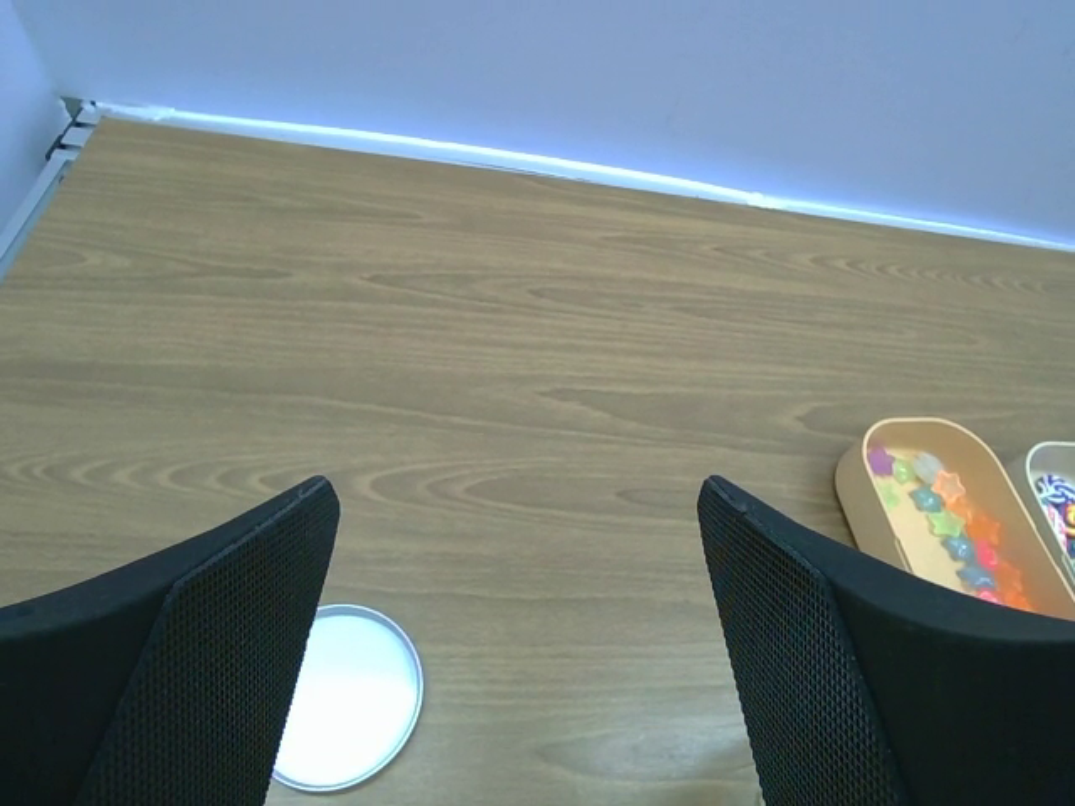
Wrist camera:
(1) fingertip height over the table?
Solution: Approximately 9.1 inches.
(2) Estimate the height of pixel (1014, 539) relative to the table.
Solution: Approximately 0.9 inches.
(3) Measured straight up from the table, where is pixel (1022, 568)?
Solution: Approximately 0.8 inches.
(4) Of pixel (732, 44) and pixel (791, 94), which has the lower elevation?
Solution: Pixel (791, 94).
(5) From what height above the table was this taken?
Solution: Approximately 14.4 inches.
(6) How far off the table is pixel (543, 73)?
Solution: Approximately 2.9 inches.
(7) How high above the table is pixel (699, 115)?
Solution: Approximately 2.4 inches.
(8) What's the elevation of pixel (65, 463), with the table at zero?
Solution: Approximately 0.0 inches.
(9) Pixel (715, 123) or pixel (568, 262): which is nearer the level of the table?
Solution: Pixel (568, 262).
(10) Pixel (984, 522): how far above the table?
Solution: Approximately 0.6 inches.
